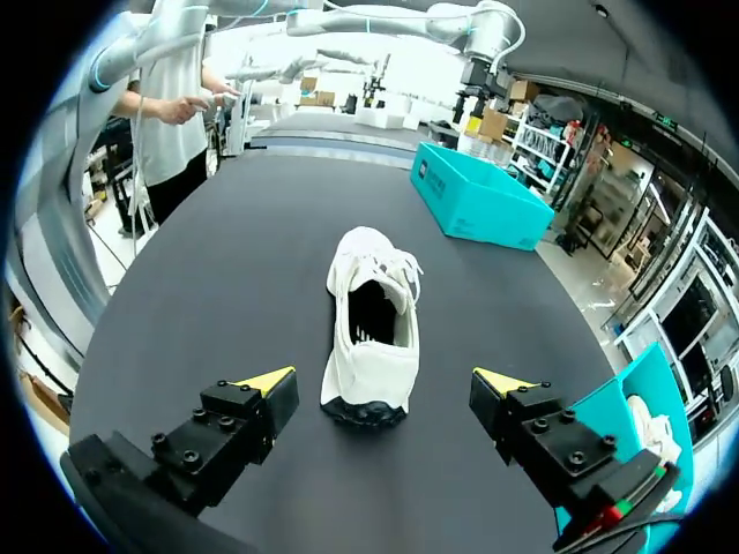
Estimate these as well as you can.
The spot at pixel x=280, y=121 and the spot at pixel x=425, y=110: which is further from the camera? The spot at pixel x=425, y=110 is deeper.
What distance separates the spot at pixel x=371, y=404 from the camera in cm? About 17.2 centimetres.
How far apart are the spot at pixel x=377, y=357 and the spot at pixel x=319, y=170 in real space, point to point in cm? Around 69.1 centimetres, point to point.
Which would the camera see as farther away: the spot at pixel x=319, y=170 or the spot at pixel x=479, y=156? The spot at pixel x=479, y=156 is further.
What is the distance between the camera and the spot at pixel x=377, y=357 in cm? 16.8 centimetres.
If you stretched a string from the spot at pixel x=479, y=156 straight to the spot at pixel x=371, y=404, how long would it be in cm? Close to 295.6 centimetres.
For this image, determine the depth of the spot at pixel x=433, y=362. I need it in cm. The spot at pixel x=433, y=362 sits about 29.1 centimetres away.
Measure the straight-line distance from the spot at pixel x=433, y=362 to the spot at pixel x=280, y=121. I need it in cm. It's about 194.3 centimetres.
